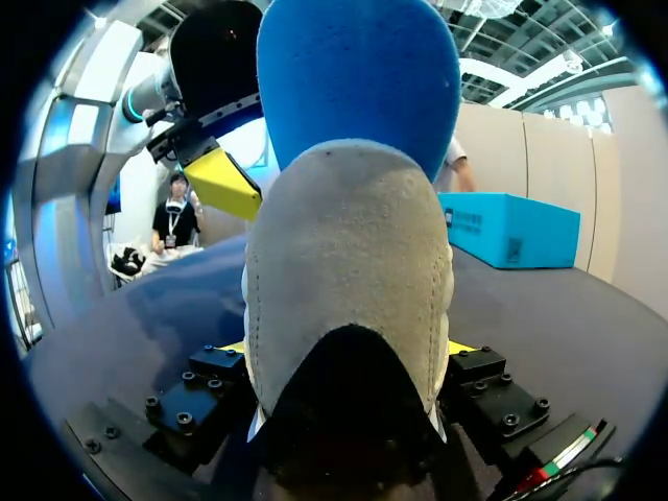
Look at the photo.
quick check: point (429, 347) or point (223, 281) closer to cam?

point (429, 347)

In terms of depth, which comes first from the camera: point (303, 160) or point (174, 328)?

point (303, 160)

